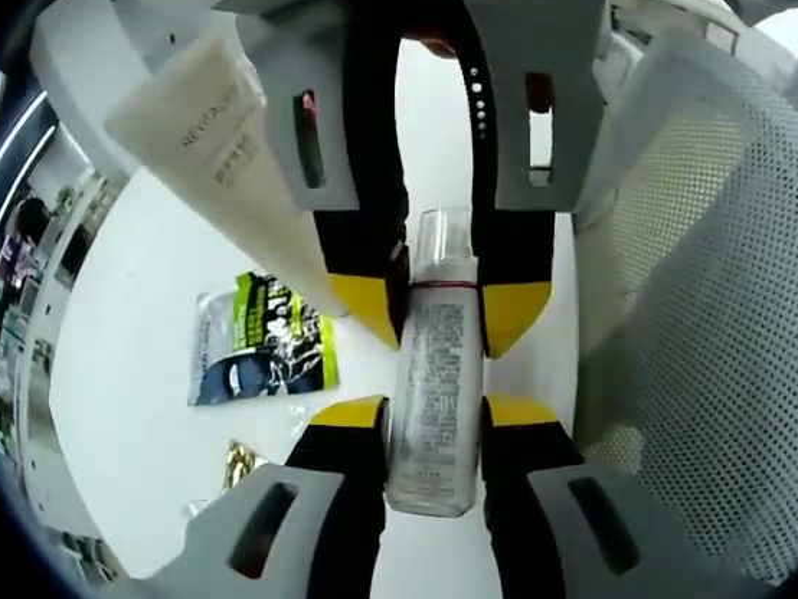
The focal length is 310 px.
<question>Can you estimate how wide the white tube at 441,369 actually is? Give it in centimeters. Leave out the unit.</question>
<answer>2.7</answer>
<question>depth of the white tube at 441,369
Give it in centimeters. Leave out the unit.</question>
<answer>9.2</answer>
